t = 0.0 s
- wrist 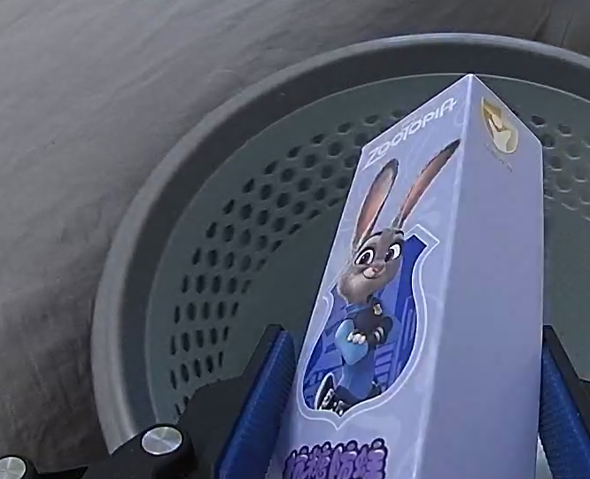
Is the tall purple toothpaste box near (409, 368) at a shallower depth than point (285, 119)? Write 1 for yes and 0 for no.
1

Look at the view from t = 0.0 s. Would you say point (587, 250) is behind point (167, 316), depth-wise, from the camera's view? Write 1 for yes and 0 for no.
1

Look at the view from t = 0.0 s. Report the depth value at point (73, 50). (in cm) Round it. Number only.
28

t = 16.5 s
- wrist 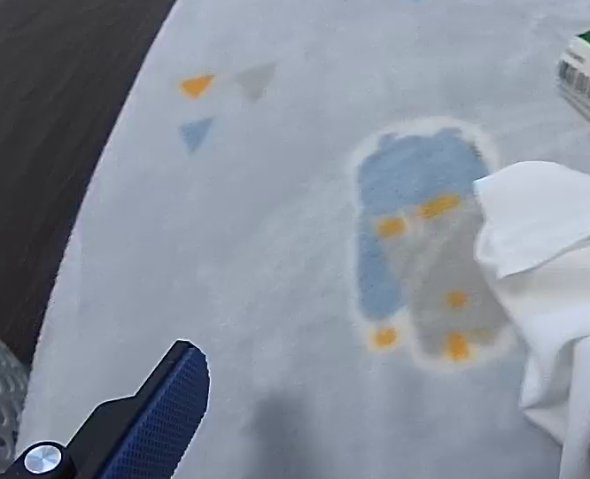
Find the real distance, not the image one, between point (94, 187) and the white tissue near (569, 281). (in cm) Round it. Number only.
17

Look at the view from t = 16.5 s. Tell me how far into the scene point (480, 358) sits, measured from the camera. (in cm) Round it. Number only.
13

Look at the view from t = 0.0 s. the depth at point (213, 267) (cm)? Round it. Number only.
25

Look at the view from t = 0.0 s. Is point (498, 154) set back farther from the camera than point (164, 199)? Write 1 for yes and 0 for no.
0

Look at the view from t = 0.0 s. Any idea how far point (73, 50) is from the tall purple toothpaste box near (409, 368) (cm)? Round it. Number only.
27

